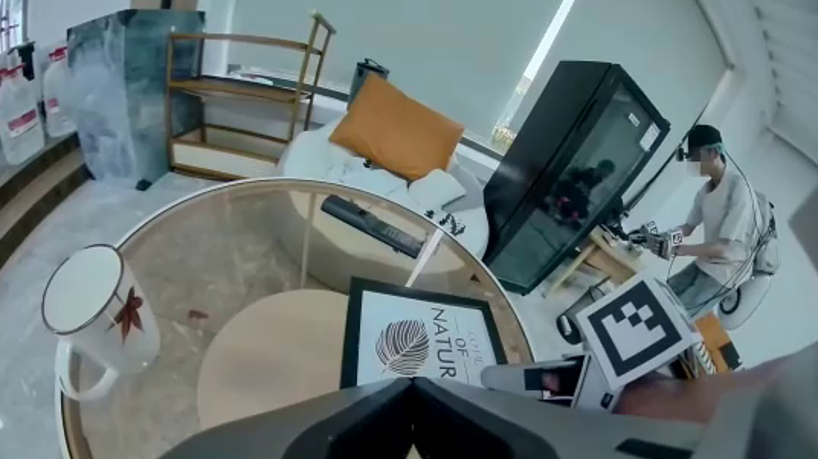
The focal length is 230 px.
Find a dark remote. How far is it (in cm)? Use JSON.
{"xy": [344, 209], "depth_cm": 35.4}
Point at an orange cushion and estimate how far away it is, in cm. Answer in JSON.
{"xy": [394, 131], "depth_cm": 94.6}
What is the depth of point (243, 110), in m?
0.967
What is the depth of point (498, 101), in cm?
118.5
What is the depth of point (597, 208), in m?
0.798
